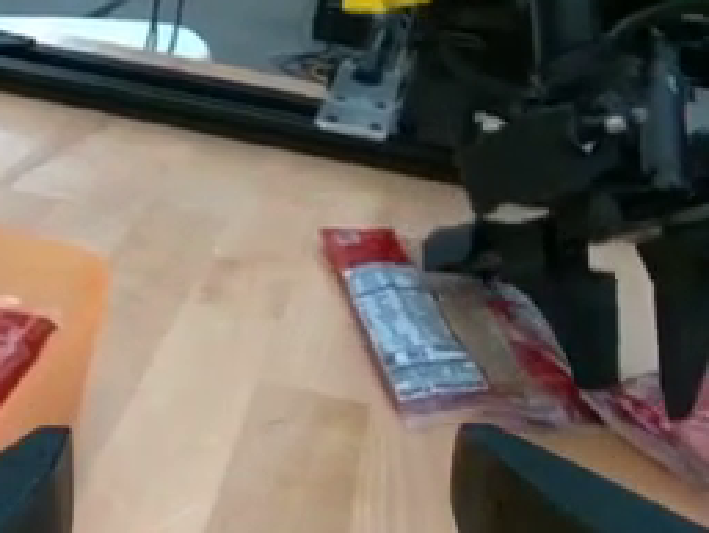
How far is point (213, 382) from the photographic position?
1.222 ft

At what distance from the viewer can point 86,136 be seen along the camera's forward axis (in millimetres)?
585

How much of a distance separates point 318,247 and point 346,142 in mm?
144

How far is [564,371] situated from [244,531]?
0.623 feet

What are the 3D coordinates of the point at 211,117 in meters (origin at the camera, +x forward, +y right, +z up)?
(0.632, -0.103, 0.105)

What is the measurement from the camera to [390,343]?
0.416 meters

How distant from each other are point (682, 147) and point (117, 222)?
27.7cm

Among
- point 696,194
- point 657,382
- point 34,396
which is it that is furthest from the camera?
point 657,382

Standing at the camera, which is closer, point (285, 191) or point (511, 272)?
point (511, 272)

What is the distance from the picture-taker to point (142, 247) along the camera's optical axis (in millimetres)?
466

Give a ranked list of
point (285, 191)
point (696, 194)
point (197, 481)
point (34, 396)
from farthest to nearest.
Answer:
1. point (285, 191)
2. point (696, 194)
3. point (197, 481)
4. point (34, 396)

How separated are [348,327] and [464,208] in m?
0.190

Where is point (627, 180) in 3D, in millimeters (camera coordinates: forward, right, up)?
(376, 103, 33)

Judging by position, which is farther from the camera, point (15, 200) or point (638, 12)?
point (15, 200)

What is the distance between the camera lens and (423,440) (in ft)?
1.206

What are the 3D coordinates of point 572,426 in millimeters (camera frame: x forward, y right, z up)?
(399, 90, -68)

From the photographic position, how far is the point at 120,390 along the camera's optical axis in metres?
0.352

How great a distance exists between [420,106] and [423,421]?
30.9 centimetres

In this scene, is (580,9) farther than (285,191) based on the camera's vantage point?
No

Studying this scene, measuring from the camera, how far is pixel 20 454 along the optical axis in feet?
0.294

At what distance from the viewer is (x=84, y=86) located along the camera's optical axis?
0.632 metres

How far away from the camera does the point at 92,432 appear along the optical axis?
0.326m

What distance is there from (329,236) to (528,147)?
0.508 ft
